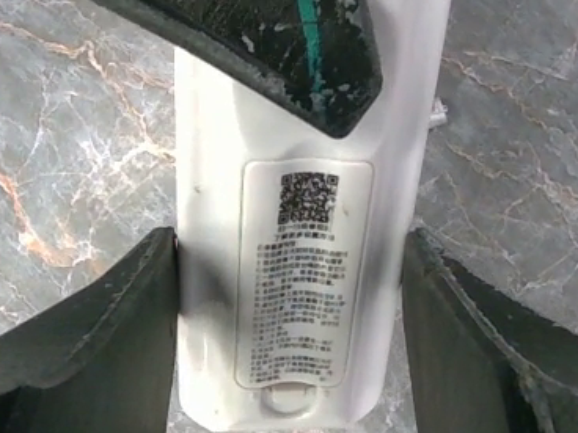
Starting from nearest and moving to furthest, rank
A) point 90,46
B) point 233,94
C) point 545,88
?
point 233,94
point 545,88
point 90,46

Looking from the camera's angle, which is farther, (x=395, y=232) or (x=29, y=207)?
(x=29, y=207)

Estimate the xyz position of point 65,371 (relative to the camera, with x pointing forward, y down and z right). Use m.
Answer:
(0.076, 0.017, -0.024)

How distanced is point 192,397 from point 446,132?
0.465ft

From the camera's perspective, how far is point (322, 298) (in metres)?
0.138

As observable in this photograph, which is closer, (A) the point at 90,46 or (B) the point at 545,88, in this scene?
(B) the point at 545,88

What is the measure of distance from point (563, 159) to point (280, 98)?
16.4cm

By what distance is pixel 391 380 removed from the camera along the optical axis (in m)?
0.257

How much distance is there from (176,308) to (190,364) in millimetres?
22

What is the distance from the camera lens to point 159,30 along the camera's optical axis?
0.097 meters

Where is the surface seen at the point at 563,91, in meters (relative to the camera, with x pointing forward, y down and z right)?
(0.236, -0.044, 0.097)

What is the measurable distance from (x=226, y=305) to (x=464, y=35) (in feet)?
0.501

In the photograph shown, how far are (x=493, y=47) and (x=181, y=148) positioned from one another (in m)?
0.151

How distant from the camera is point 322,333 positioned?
141 millimetres

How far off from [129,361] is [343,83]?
0.173ft

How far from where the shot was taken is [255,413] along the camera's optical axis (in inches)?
5.87

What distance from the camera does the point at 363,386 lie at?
0.495 ft

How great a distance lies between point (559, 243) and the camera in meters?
0.241

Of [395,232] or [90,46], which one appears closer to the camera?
[395,232]

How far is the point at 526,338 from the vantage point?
0.284 ft

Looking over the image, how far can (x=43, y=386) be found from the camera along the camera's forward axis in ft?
0.222

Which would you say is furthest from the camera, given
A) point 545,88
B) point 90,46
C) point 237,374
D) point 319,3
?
point 90,46

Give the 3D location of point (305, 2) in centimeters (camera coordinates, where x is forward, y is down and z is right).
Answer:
(10.0, -3.2, 0.3)
